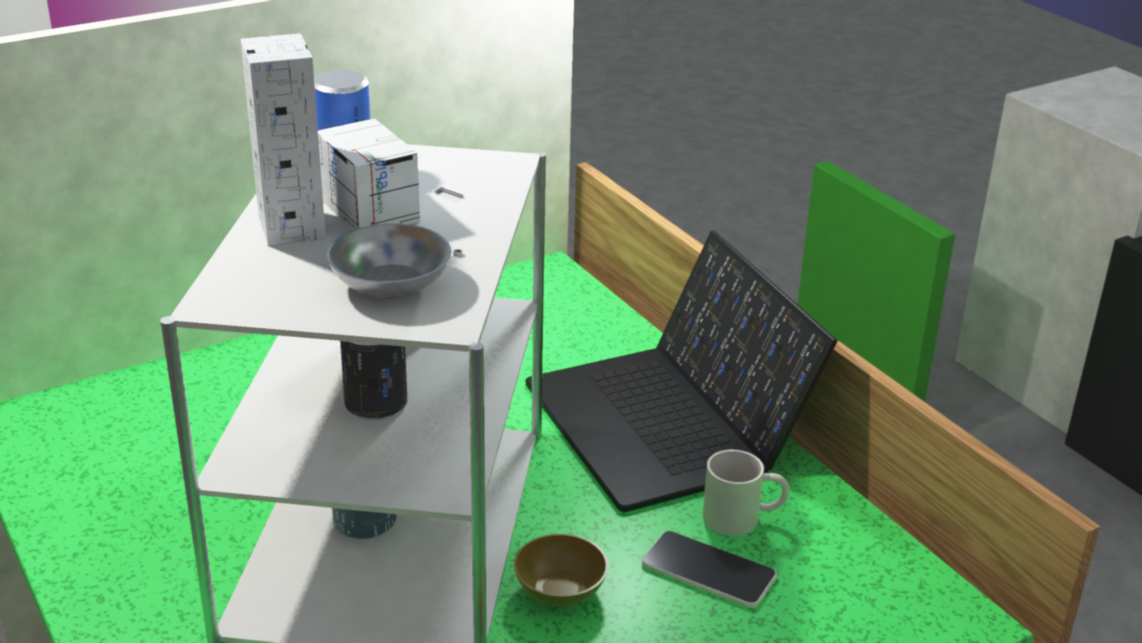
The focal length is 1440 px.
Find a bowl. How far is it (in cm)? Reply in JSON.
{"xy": [389, 259], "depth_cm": 154.6}
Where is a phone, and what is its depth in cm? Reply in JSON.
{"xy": [710, 569], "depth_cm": 178.3}
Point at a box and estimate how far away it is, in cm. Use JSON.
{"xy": [369, 175], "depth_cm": 157.2}
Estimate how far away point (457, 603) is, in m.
1.72
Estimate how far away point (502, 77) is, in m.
2.27
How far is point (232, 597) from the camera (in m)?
1.72
